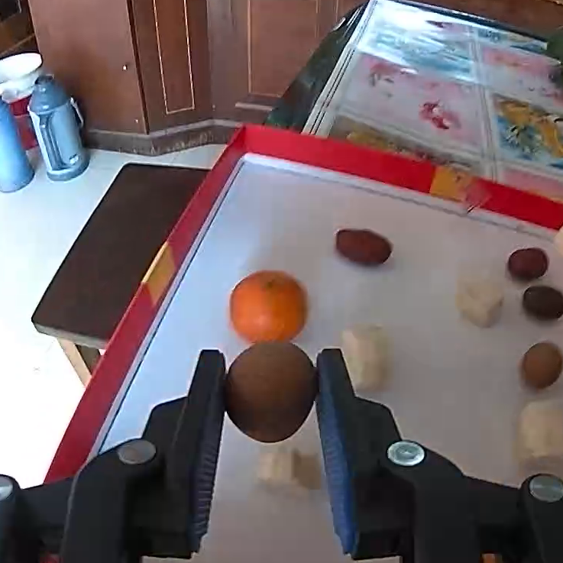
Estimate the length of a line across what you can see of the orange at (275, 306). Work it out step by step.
True size ≈ 3.3 cm
Edge pixels: (229, 306), (306, 306)
Size in pixels = 306 - 229 = 77 px
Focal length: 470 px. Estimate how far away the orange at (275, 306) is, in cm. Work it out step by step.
Depth = focal length · true size / size in pixels = 470 · 3.3 / 77 = 20.1 cm
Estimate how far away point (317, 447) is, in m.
0.175
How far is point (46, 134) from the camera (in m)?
1.402
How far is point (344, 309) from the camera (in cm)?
22.5
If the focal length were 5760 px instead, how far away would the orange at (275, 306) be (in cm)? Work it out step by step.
Depth = focal length · true size / size in pixels = 5760 · 3.3 / 77 = 246.9 cm
